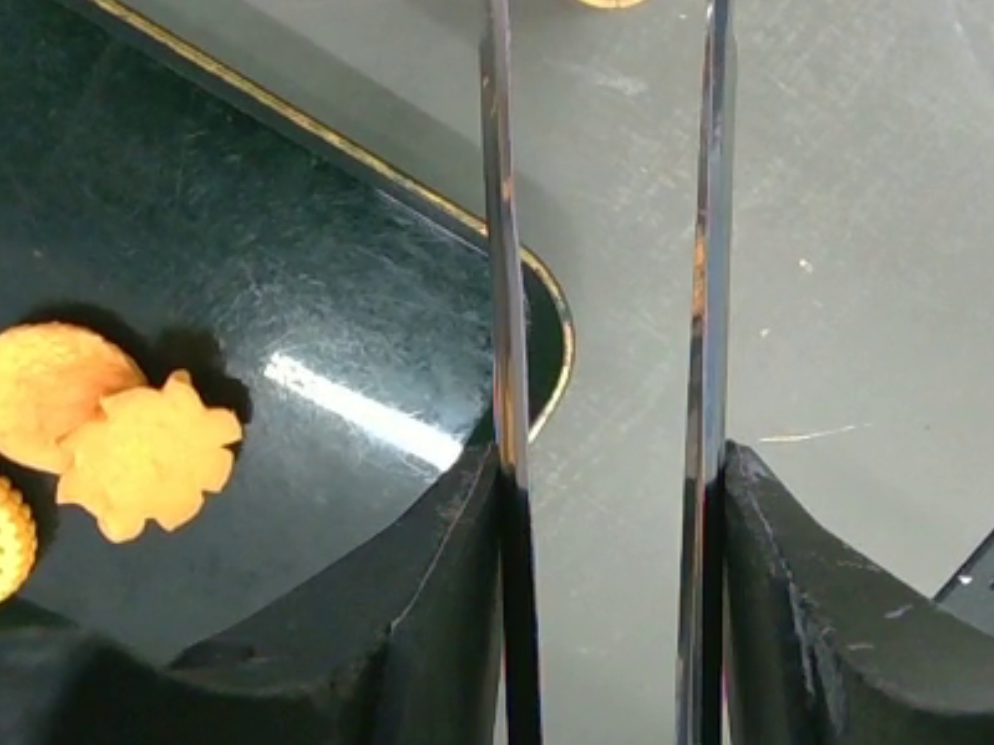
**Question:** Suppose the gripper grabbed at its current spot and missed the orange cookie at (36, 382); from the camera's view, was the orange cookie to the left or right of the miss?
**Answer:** Left.

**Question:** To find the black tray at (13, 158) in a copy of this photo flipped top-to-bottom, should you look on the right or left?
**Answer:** Left.

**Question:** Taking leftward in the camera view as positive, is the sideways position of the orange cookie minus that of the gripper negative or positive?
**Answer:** Positive.

